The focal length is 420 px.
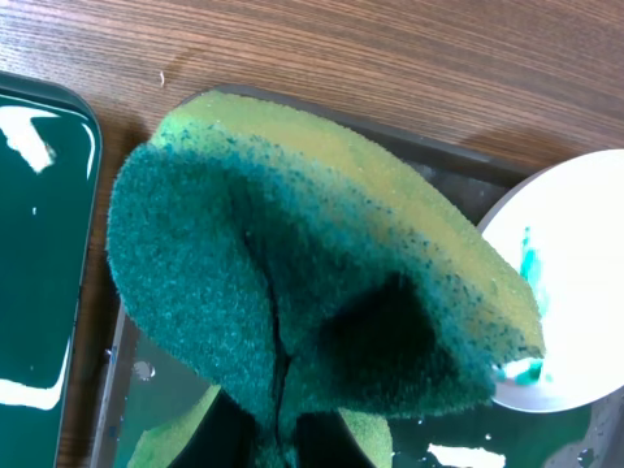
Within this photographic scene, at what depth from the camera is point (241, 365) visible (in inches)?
2.90

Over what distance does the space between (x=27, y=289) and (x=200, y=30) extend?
0.174 m

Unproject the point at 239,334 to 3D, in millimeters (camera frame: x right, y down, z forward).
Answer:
(-13, 18, 73)

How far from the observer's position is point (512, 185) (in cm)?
29.2

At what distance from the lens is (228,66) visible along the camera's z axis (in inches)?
9.20

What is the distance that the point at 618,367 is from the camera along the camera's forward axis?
1.101 ft

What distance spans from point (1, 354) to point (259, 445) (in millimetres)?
233

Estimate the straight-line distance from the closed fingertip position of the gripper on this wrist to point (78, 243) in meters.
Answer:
0.184

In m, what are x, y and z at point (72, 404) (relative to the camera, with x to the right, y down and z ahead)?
(-0.148, 0.105, 0.246)

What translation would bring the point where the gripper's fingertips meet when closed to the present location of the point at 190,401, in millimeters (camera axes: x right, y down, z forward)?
(-69, 73, 169)

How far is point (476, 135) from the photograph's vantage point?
28.2 cm

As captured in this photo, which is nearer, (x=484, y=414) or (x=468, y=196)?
(x=468, y=196)

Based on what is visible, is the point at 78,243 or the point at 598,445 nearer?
the point at 78,243

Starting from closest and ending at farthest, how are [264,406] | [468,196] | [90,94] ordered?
[264,406], [90,94], [468,196]

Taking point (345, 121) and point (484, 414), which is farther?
point (484, 414)

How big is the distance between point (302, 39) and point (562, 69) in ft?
0.578

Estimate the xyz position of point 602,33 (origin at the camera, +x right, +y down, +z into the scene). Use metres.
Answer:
(0.190, -0.132, 0.291)

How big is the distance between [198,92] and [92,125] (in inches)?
2.35

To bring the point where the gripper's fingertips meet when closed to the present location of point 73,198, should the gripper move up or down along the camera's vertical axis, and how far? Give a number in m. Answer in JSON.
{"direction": "up", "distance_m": 0.054}

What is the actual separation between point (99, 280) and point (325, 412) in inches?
8.21

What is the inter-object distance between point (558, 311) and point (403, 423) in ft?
0.449

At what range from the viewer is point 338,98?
0.254 meters

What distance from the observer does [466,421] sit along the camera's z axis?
1.067 feet

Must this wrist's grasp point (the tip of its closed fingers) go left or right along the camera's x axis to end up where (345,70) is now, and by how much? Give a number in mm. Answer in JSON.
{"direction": "right", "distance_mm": 28}

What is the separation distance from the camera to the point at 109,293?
24.0 centimetres

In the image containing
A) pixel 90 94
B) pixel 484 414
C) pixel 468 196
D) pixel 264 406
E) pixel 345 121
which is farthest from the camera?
pixel 484 414

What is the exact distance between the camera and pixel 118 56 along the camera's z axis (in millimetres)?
217
